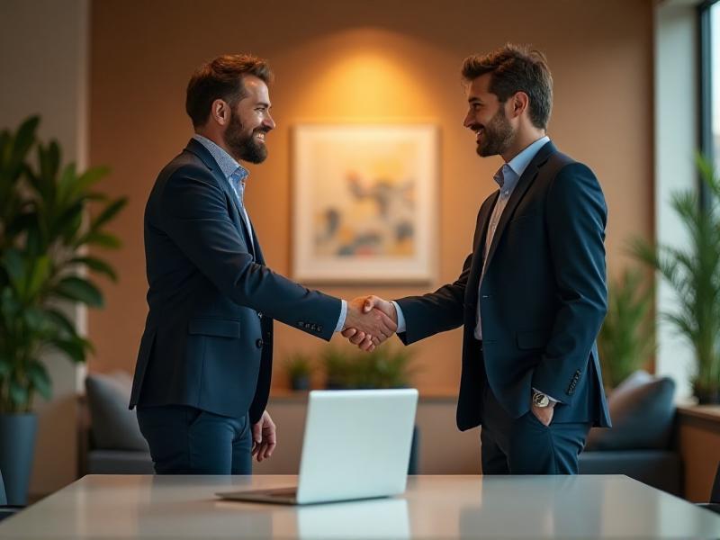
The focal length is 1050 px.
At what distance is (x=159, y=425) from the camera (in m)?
2.69

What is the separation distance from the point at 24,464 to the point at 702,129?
437cm

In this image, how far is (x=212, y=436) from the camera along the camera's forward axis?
267 cm

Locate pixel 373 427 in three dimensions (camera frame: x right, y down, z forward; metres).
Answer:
(0.03, 0.32, 2.12)

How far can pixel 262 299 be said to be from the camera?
2.81 m

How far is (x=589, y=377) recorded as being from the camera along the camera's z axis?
9.09 feet

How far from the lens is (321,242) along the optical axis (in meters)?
6.53

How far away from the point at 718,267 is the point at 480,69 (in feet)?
9.82

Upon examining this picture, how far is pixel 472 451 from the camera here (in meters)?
6.00

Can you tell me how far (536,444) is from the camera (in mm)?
2670

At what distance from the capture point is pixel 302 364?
6.32 meters

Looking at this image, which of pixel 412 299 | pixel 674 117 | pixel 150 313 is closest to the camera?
pixel 150 313

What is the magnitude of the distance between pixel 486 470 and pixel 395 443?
0.78 m

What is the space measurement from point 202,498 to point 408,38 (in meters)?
4.85

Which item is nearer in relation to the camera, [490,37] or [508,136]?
[508,136]

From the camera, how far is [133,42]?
21.6 feet

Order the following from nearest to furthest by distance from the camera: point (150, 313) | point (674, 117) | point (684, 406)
point (150, 313), point (684, 406), point (674, 117)

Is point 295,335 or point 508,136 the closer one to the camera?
point 508,136

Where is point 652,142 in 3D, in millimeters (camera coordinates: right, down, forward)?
(1823, -792, 6508)

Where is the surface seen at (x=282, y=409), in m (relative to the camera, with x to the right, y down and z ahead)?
(-0.45, 0.80, 6.01)

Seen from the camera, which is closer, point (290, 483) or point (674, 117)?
point (290, 483)

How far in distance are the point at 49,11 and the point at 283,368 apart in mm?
2571

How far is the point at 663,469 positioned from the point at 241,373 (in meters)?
3.28
